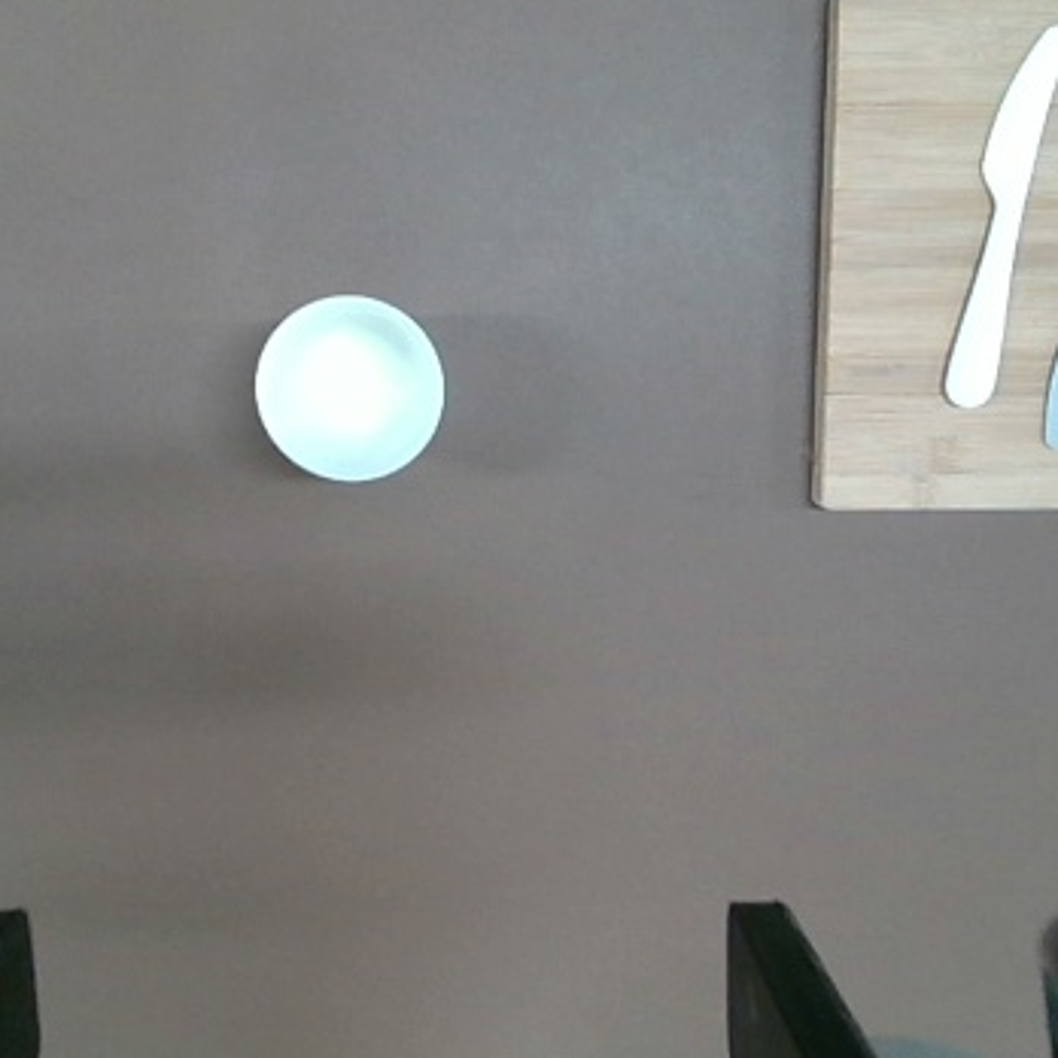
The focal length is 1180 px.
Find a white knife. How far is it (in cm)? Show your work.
Location: (1029, 101)
Opposite edges: (960, 406), (1040, 34)
Apparent size = √((1040 - 960)² + (406 - 34)²) = 381 px
Actual size ≈ 17.0 cm
Distance = focal length × actual size / apparent size = 1180 × 17.0 / 381 = 52.7 cm
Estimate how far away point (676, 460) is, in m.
0.567
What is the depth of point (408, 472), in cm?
56.8
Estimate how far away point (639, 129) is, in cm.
54.5
